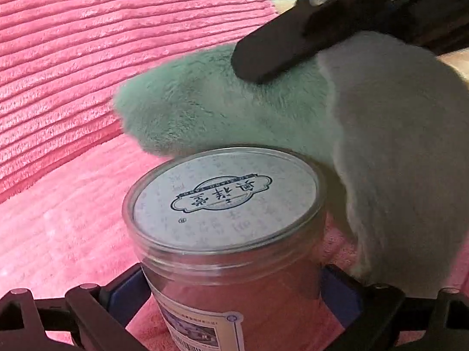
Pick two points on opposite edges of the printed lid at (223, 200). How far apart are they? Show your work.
Real size ≈ 7.0 cm
Edge pixels: (128, 216), (322, 184)
Size in the image = √((322 - 128)² + (216 - 184)²) = 197 px
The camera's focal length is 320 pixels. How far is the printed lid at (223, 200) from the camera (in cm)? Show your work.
Distance from the camera = focal length × real size / size in the image = 320 × 7.0 / 197 = 11.4 cm
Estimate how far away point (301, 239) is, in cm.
10.0
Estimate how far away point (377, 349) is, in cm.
6.9
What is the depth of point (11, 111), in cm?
30.5
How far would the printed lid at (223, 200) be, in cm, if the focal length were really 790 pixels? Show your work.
Distance from the camera = focal length × real size / size in the image = 790 × 7.0 / 197 = 28.1 cm
